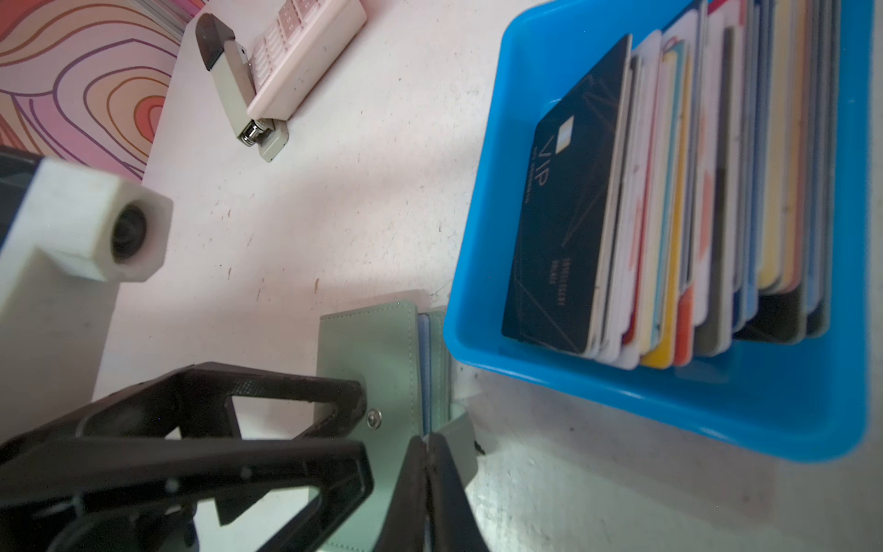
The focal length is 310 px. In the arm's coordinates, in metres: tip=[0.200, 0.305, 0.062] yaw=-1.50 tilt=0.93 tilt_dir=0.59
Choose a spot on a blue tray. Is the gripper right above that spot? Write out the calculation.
Blue tray: pixel (669, 411)
Spot straight below the gripper: (483, 428)
Error right in the image ≈ 0.065 m
Error up in the image ≈ 0.012 m
Image right, in the arm's axes = (cos(yaw), sin(yaw)) = (cos(-1.50), sin(-1.50)) = (0.071, -0.997)
Image up, in the arm's axes = (-sin(yaw), cos(yaw)) = (0.997, 0.071)
Move = error right * image right + error up * image up = 0.065 * (0.071, -0.997) + 0.012 * (0.997, 0.071) = (0.017, -0.064) m
Goal = tip + move = (0.200, 0.305) + (0.017, -0.064) = (0.217, 0.241) m
Distance to move = sqrt(0.017^2 + (-0.064)^2) = 0.066 m
Lined up (within 0.02 m)? 0.066 >= 0.02, so no
